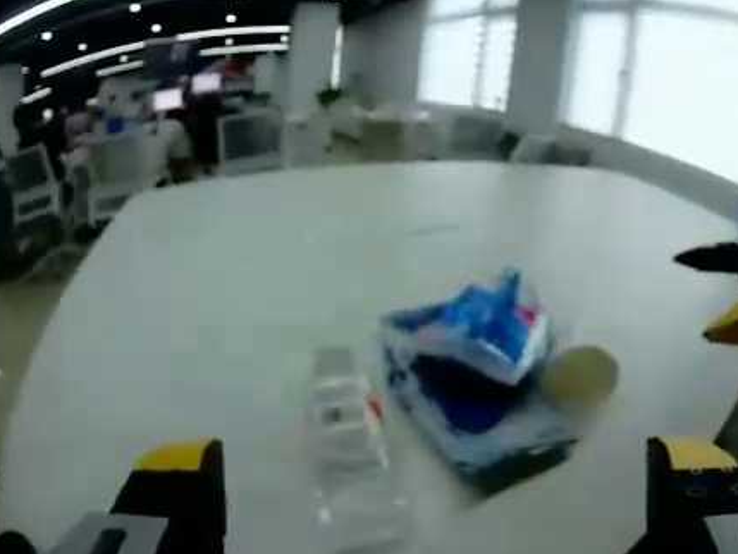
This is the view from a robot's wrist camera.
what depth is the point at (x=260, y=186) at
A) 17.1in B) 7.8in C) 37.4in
C
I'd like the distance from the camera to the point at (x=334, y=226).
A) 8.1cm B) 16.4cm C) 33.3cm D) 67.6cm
D
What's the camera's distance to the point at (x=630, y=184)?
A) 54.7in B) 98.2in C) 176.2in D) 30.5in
A
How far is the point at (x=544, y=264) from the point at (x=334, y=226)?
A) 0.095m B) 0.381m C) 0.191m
B
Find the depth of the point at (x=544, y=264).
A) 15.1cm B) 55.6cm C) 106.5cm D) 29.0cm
B
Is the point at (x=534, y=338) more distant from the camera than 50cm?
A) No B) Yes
A
